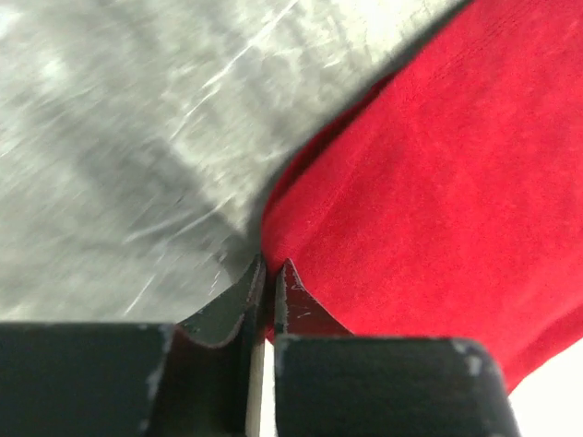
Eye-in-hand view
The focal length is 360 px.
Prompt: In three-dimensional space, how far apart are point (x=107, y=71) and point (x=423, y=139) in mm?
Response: 129 millimeters.

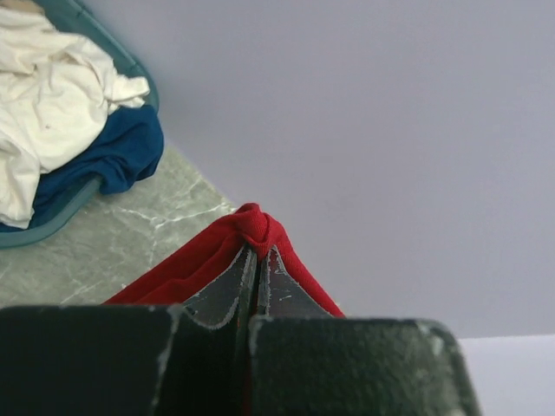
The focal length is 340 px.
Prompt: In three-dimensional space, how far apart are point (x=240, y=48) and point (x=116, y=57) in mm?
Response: 203 millimeters.

